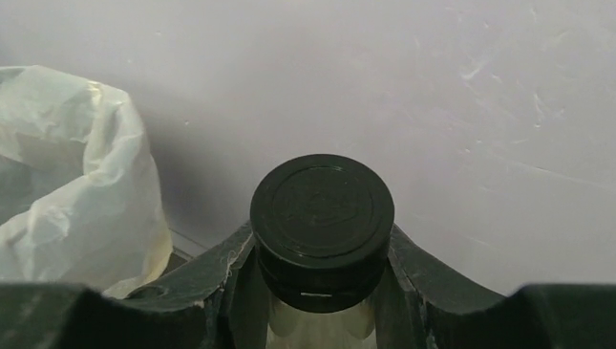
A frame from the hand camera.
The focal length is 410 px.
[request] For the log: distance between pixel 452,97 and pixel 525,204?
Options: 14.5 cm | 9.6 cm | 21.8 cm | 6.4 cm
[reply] 9.6 cm
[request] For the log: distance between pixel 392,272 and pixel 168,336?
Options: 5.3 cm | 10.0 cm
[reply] 5.3 cm
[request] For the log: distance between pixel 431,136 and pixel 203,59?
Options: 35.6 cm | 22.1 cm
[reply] 22.1 cm
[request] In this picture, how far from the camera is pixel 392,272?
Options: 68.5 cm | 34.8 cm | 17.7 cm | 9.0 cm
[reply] 9.0 cm
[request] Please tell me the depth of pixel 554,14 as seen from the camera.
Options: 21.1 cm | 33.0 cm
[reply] 21.1 cm
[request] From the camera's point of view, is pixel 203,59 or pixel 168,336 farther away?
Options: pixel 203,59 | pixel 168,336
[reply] pixel 203,59
